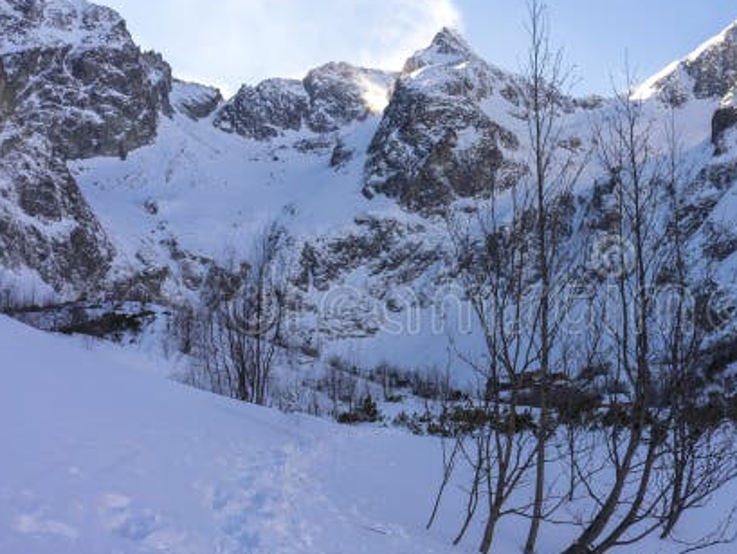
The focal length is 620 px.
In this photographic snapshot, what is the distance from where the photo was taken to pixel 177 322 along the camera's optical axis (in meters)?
34.2

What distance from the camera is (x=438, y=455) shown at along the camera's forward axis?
1173cm

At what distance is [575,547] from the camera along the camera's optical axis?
529cm

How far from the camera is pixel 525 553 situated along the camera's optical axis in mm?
5635

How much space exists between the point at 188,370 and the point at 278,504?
2228 centimetres

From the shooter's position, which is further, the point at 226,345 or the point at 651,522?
the point at 226,345

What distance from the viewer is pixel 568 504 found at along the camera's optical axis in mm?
7204

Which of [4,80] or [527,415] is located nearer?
[527,415]

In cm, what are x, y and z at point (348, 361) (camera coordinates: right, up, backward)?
(-165, -956, -7207)

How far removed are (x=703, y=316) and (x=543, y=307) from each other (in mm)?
1421

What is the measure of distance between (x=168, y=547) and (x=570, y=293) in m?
3.91

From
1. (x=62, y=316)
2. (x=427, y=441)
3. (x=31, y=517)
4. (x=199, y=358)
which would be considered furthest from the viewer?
(x=62, y=316)

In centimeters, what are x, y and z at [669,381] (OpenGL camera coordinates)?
(282, -99, -541)

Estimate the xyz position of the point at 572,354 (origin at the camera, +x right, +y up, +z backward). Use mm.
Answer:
(2249, -858, -6556)

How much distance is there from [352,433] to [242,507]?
8.66 metres

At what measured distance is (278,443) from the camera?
30.6ft

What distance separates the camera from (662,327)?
5112 millimetres

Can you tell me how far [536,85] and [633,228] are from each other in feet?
5.31

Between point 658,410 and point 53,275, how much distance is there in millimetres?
84893

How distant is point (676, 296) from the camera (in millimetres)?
5591

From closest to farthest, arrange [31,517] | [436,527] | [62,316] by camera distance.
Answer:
[31,517], [436,527], [62,316]

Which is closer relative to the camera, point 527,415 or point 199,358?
point 527,415

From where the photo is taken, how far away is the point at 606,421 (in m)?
6.72
